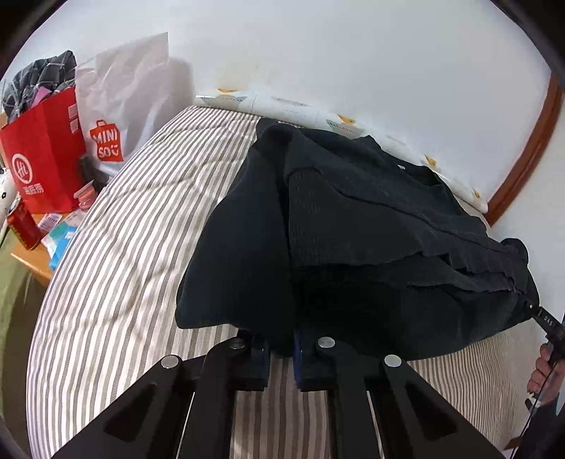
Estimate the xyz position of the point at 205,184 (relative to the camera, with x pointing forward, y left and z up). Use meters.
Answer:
(0.217, 0.079, 0.065)

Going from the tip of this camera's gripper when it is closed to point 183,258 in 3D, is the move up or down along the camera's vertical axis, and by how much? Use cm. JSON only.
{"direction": "up", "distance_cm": 2.4}

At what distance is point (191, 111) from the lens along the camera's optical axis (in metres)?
0.329

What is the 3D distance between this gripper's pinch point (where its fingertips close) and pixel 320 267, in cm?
3.6

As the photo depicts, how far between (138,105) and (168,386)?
0.439 m

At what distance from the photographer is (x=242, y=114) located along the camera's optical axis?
354 millimetres

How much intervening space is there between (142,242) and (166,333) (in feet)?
0.266

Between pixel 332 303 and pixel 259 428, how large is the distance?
0.101m

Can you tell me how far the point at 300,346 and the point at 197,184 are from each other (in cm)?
19.5

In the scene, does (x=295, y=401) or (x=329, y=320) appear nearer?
(x=295, y=401)

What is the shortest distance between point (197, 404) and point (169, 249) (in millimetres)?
139

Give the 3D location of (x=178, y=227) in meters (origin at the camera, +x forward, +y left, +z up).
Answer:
(0.176, 0.089, 0.015)

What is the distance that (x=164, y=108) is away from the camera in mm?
322

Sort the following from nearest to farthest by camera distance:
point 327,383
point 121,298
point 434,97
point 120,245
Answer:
point 327,383, point 121,298, point 120,245, point 434,97

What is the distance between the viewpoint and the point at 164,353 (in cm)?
11.4

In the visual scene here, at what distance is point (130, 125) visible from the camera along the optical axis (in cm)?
29.1

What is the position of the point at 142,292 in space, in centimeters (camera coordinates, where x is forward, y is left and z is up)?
(13.5, 10.1, -3.5)

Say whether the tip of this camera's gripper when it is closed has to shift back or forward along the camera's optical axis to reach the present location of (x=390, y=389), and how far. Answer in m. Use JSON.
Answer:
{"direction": "back", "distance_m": 0.078}

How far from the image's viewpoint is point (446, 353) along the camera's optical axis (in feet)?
0.459

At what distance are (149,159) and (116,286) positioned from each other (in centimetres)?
17.2

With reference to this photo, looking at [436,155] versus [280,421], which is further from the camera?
[436,155]

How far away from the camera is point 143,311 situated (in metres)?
0.126

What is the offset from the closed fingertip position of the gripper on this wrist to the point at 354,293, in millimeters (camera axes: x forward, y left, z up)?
(21, -56, -1)

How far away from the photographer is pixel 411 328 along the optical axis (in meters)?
0.147

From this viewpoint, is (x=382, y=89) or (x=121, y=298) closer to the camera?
(x=121, y=298)

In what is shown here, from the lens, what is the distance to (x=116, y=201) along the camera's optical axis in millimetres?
175

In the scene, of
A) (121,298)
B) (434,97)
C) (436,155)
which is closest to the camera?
(121,298)
